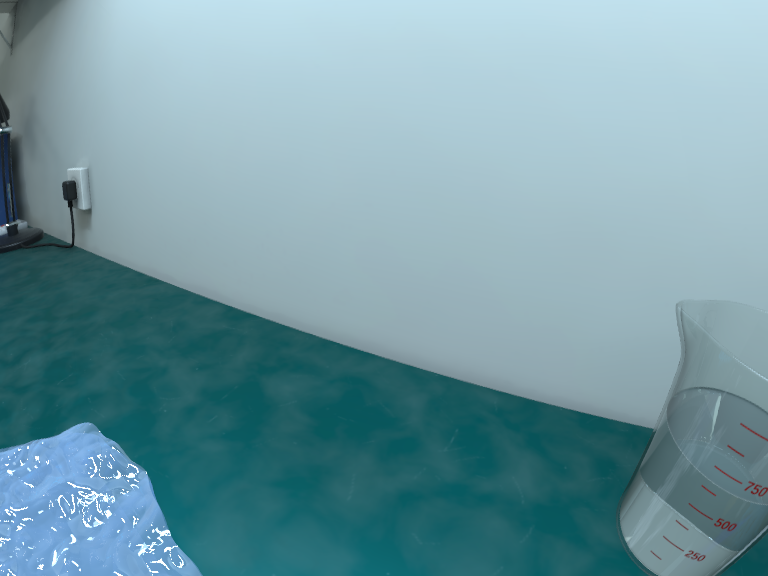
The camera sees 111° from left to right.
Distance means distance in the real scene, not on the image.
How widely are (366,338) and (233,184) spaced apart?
24.0cm

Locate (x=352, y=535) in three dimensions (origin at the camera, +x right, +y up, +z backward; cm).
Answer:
(-1.8, -14.3, -19.9)

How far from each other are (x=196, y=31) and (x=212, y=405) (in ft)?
1.460

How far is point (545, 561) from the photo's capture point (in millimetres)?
179

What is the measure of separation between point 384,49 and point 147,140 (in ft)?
1.301

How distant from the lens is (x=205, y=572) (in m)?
0.161

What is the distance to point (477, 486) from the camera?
0.779 feet

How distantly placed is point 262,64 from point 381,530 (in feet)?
1.440

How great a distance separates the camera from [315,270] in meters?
0.425

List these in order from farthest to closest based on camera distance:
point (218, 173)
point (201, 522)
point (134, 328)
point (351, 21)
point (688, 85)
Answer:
point (218, 173)
point (134, 328)
point (351, 21)
point (688, 85)
point (201, 522)

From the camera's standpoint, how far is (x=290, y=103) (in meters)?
0.371

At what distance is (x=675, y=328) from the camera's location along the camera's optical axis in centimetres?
27.8

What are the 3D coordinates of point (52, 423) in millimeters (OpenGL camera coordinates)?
(-274, -112, -233)

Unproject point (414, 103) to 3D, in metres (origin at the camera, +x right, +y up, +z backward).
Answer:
(0.027, 0.161, -0.319)

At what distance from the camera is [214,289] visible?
515 millimetres

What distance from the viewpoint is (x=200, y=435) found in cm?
26.0

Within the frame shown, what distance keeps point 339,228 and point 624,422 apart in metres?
0.330

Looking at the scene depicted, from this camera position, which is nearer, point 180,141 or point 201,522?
point 201,522

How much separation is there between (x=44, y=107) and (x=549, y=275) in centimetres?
113.1

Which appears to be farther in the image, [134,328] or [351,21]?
[134,328]

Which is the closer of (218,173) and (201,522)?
(201,522)

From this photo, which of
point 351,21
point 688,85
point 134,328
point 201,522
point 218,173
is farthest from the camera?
point 218,173

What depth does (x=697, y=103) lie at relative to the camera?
0.706 feet
